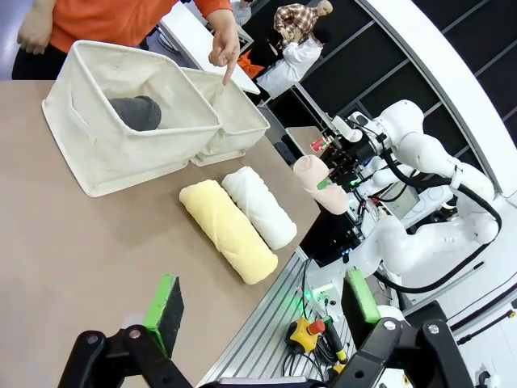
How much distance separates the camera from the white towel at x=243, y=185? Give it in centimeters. Roughly 67 cm.
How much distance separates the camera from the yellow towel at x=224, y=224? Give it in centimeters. Roughly 53 cm.
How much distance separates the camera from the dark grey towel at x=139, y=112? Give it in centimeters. Roughly 50 cm.
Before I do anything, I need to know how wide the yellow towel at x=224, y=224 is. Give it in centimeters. Roughly 8 cm.
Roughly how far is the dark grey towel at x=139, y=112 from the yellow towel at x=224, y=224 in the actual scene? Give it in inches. Roughly 10 in.
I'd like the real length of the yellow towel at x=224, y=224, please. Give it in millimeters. Roughly 214 mm.
